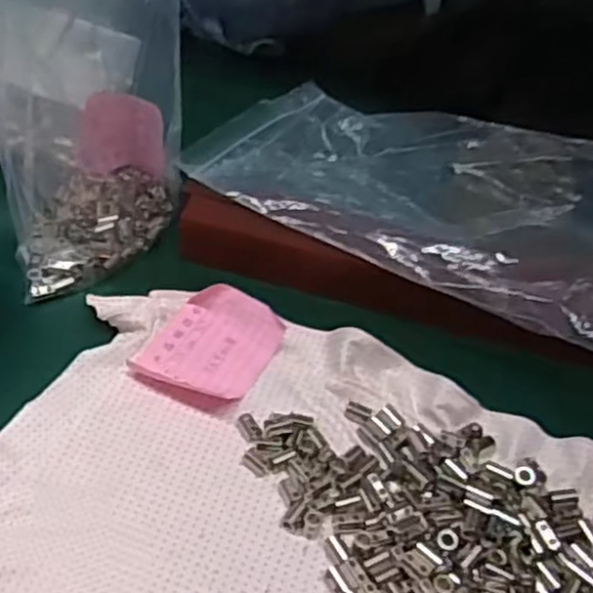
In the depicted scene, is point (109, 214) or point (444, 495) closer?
point (444, 495)

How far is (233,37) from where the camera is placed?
69.5 cm

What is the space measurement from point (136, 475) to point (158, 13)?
0.957 feet

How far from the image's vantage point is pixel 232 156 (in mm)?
522

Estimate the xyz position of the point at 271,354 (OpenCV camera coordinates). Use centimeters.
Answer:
(-1.6, 3.6, 44.7)

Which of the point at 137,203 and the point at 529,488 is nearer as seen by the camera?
the point at 529,488

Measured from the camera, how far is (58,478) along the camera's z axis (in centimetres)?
36.6

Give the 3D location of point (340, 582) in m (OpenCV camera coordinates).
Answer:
(0.022, 0.140, 0.346)

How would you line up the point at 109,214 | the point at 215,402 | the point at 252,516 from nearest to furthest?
the point at 252,516
the point at 215,402
the point at 109,214

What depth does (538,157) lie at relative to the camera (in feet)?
1.83

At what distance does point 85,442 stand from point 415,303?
0.723 ft

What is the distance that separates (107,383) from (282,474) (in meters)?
0.12

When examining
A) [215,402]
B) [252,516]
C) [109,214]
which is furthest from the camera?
[109,214]

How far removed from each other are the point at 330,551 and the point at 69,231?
0.28 metres

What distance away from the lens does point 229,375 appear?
431 millimetres

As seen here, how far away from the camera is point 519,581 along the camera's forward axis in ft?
1.15

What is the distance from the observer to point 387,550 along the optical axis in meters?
0.36

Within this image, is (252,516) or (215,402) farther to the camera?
(215,402)

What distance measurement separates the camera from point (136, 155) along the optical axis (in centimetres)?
52.7

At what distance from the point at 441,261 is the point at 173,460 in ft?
0.65

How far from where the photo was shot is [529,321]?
442 mm

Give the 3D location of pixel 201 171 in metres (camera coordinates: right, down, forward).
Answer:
(-0.065, -0.084, 0.496)

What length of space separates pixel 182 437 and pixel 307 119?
29.7cm
